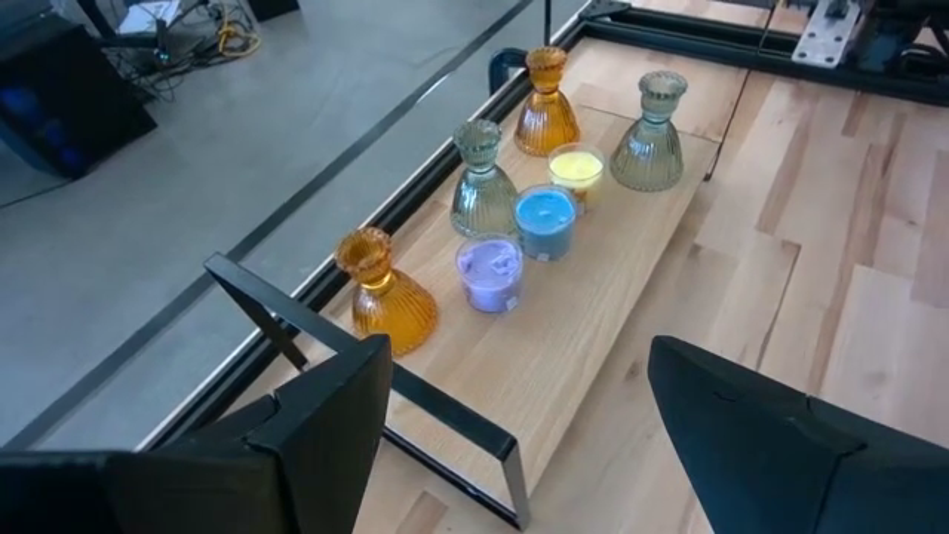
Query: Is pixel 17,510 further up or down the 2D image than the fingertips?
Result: Down.
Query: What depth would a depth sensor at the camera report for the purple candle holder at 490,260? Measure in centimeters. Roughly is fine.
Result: 38 cm.
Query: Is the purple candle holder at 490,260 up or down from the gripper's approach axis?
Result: Down.
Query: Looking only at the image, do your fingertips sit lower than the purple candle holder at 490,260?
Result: Yes.
